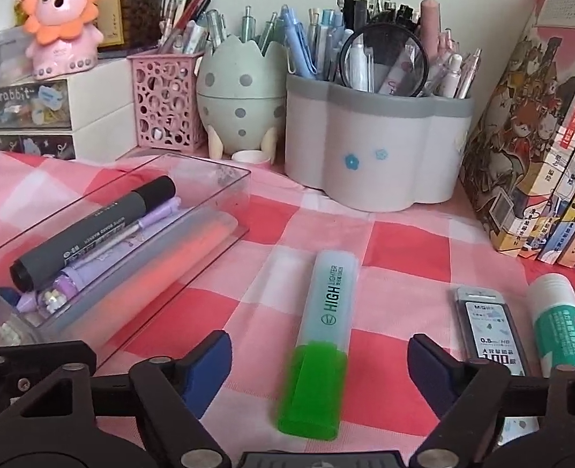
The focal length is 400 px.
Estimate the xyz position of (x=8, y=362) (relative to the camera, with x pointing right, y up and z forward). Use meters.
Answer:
(-0.094, -0.041, 0.104)

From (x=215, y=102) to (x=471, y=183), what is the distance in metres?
0.24

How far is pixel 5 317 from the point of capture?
0.485 feet

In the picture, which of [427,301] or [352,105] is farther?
[352,105]

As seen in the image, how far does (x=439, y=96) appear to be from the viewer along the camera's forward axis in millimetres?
258

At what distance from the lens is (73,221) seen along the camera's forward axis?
268 mm

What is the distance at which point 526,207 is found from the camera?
0.766 ft

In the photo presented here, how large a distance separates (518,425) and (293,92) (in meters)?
0.26

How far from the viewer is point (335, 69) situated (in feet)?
0.89

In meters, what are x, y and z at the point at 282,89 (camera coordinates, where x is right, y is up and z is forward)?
(-0.006, 0.123, 0.327)

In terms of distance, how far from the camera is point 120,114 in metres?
0.36

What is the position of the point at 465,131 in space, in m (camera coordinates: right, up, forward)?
(0.135, 0.080, 0.278)

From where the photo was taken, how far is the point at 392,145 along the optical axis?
25.9cm

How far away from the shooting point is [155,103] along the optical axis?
1.235 feet

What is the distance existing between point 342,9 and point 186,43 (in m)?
0.15

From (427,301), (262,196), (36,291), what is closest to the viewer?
(36,291)

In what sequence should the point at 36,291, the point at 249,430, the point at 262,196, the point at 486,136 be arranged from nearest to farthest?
the point at 249,430
the point at 36,291
the point at 262,196
the point at 486,136

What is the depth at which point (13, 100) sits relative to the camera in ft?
0.96

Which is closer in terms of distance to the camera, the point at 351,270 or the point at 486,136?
the point at 351,270

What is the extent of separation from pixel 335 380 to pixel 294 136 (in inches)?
8.19

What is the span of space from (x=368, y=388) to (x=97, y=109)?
320mm

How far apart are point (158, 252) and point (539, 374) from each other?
0.699 ft

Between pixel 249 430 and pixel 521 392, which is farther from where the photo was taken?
pixel 249 430
